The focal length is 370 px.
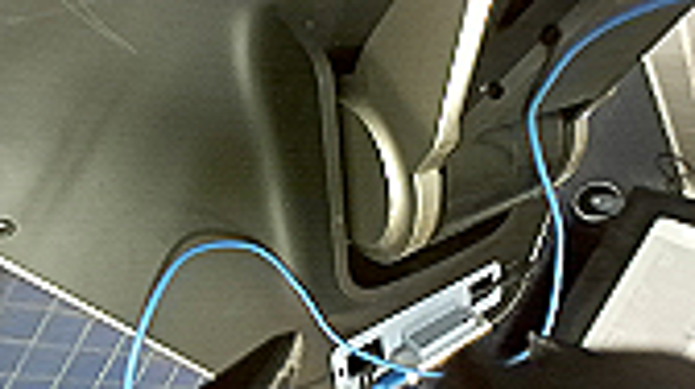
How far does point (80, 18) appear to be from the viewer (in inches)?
7.28

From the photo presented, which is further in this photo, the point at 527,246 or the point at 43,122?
the point at 527,246

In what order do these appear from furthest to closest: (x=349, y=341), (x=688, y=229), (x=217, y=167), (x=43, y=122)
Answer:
1. (x=688, y=229)
2. (x=349, y=341)
3. (x=217, y=167)
4. (x=43, y=122)

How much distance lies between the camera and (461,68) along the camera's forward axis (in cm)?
16.6

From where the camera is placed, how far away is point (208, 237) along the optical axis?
23.7 cm

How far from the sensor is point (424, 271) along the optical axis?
31.0 centimetres

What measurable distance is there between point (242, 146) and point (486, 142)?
149 millimetres

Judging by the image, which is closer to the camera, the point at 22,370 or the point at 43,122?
the point at 43,122

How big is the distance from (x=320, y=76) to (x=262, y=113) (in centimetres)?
4.8

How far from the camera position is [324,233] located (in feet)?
0.833

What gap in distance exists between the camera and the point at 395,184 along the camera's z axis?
20.5 cm

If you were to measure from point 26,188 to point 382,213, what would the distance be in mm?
186

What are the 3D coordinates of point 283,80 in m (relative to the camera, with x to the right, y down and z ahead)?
(-0.036, -0.076, 0.225)

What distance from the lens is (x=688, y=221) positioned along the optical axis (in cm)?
90.5

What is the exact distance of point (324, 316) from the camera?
0.296 meters

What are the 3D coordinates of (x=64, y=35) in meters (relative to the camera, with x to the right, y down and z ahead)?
(-0.138, -0.084, 0.183)

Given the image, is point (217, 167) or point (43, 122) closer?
point (43, 122)

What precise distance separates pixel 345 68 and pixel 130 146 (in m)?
0.165

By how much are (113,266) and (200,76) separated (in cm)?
12.1

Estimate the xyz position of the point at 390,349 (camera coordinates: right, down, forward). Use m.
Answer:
(0.044, 0.133, 0.341)

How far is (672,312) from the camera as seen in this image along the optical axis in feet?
2.826

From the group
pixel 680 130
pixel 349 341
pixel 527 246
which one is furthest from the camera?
pixel 680 130

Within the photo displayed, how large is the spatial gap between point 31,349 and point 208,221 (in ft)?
1.429
